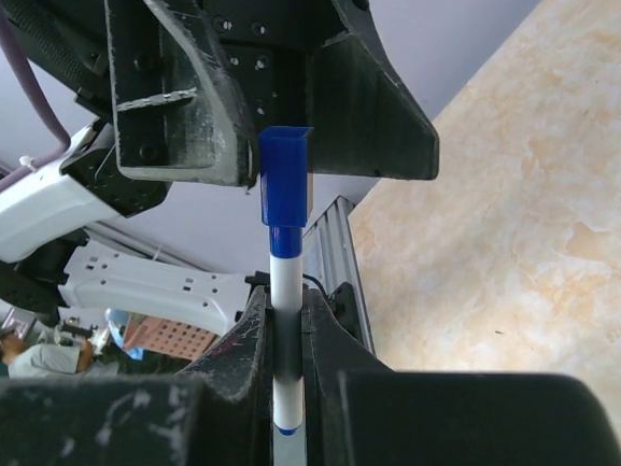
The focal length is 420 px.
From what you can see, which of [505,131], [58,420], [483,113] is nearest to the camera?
[58,420]

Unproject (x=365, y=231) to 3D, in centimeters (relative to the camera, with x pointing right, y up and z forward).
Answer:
(8.2, 0.1, 63.2)

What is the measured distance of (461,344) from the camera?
1.278 feet

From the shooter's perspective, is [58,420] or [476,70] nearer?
[58,420]

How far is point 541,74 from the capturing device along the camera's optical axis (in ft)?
1.510

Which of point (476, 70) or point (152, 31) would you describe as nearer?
point (152, 31)

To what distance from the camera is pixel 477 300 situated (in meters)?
0.397

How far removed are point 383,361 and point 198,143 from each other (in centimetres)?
40.7

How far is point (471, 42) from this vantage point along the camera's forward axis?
1.994ft

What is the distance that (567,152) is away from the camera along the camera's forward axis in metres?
0.386

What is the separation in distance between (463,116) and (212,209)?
0.445m

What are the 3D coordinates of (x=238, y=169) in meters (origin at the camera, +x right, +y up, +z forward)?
(-0.016, 0.014, 0.091)

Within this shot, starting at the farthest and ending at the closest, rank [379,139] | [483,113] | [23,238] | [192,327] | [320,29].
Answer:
[192,327], [483,113], [23,238], [320,29], [379,139]

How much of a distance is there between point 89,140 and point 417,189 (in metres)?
0.405

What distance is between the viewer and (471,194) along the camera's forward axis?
0.470m

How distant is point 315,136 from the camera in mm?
166

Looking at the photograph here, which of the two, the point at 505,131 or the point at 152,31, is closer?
the point at 152,31

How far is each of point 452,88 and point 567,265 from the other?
394 millimetres

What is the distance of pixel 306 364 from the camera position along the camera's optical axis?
0.271ft

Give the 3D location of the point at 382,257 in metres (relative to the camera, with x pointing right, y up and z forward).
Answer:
(0.096, -0.033, 0.564)

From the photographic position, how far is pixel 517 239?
1.278 feet

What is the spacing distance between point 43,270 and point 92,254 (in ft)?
0.155

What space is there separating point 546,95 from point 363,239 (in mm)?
294
